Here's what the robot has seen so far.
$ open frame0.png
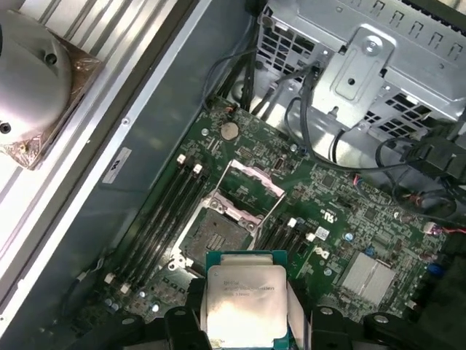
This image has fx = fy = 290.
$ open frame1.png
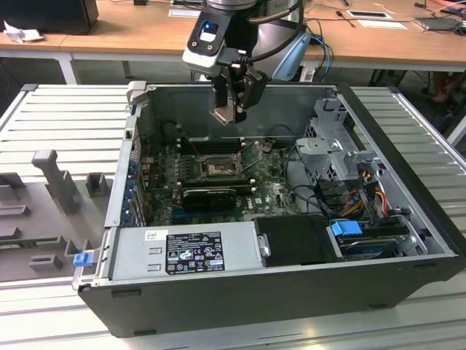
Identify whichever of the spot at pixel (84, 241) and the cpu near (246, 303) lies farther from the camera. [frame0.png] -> spot at pixel (84, 241)
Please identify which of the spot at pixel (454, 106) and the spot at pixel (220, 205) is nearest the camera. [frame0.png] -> spot at pixel (454, 106)
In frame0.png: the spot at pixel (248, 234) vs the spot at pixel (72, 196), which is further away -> spot at pixel (248, 234)
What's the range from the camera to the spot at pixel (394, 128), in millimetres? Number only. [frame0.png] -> 312
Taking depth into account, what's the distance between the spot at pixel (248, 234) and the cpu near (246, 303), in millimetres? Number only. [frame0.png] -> 161
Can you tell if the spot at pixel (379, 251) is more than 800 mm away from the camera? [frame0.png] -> no
